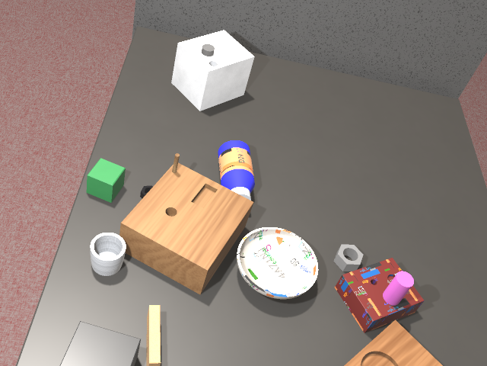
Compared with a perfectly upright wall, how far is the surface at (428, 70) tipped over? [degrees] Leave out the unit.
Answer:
0
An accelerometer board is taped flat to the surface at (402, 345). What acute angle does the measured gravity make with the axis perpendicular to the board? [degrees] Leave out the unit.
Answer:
0
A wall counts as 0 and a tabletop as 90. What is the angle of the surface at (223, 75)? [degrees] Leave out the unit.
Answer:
0
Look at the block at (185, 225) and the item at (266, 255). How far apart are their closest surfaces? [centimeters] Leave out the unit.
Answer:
1.0
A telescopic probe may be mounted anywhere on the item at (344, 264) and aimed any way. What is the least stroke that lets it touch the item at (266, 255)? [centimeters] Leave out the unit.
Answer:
4.3
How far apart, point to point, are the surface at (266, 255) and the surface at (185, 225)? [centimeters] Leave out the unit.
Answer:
12.2
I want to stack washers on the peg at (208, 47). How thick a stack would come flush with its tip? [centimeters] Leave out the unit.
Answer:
1.0
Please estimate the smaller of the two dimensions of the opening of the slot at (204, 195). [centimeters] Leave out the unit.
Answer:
1.8
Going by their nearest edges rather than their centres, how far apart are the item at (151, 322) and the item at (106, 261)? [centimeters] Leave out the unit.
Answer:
6.7
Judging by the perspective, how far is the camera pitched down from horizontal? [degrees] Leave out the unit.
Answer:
45
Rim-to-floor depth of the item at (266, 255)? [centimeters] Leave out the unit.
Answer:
2.4
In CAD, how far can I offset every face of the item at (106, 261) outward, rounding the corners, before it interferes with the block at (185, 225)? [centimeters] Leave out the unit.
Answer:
0.5
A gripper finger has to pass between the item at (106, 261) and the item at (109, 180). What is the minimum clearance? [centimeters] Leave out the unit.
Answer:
7.5
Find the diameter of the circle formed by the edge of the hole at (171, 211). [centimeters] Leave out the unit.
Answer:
1.4
